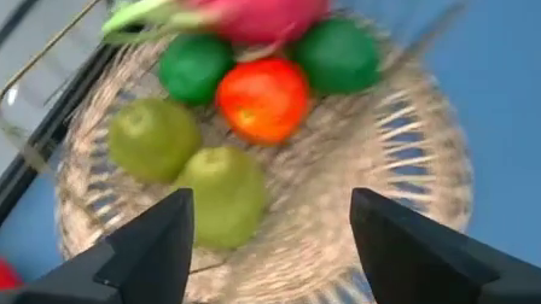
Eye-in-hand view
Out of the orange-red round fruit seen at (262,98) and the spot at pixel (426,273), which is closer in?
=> spot at pixel (426,273)
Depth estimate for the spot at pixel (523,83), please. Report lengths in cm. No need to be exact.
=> 38
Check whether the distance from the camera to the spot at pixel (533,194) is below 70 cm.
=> Yep.
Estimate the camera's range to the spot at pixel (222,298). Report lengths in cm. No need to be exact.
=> 33
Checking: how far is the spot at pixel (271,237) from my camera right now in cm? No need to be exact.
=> 35
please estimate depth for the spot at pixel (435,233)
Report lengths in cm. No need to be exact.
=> 8
